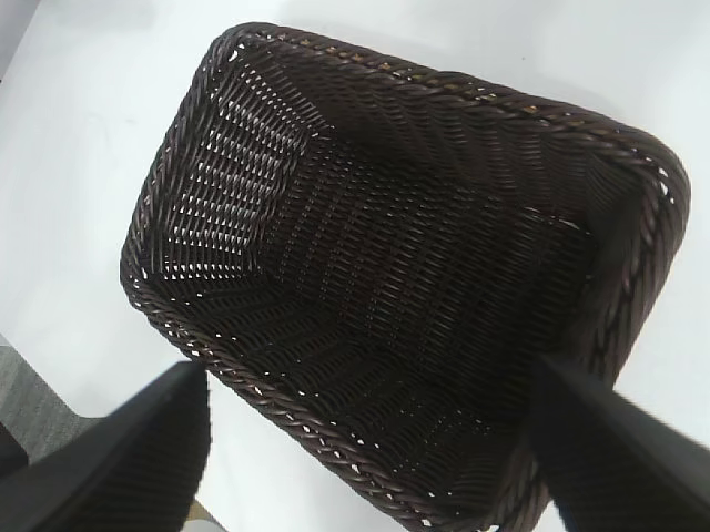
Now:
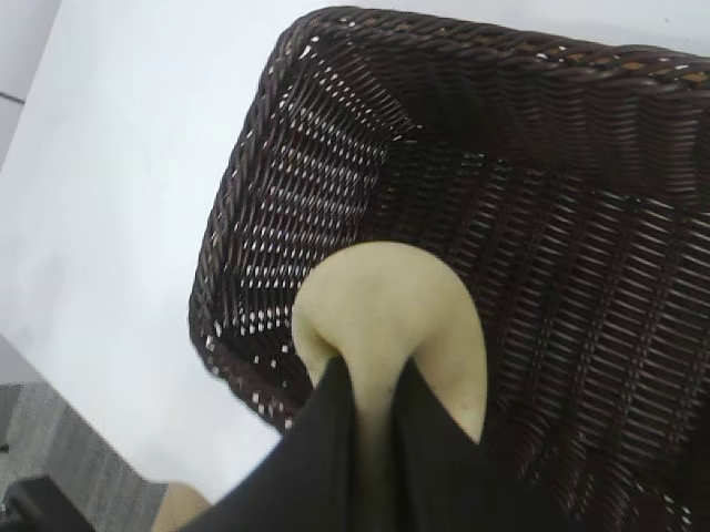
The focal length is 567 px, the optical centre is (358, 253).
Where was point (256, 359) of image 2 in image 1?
[174, 298]
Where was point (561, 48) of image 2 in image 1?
[409, 69]
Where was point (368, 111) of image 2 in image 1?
[289, 109]
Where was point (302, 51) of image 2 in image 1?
[230, 55]
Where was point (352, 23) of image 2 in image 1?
[268, 36]
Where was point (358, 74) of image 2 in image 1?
[277, 78]
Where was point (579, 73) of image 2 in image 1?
[417, 89]
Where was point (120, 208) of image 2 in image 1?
[78, 180]
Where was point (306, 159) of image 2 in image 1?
[232, 143]
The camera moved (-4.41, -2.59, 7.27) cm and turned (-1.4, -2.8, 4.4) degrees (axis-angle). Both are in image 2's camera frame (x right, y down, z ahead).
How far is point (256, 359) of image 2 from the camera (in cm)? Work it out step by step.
Same point in image 1: (174, 298)
Lens distortion: small
With the camera's turn undone = (174, 298) rotated by (1.4, 2.8, -4.4) degrees = (208, 296)
Disparity in y = 296 - 359 = -63 px
Pixels from centre = 296 - 253 = 43 px
Depth = (focal length * move down - pixels from centre * move ahead) / disparity = (567 * (-2.59) - 43 * 7.27) / (-63) = (-1468.53 - 312.61) / (-63) = -1781.14 / (-63) = 28.3 cm
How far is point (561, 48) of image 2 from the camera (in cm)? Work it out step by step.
Same point in image 1: (409, 69)
Lens distortion: small
With the camera's turn undone = (409, 69) rotated by (1.4, 2.8, -4.4) degrees = (423, 48)
Disparity in x = 423 - 561 = -138 px
Pixels from centre = 423 - 358 = 65 px
Depth = (focal length * move right - pixels from centre * move ahead) / disparity = (567 * (-4.41) - 65 * 7.27) / (-138) = (-2500.47 - 472.55) / (-138) = -2973.02 / (-138) = 21.5 cm
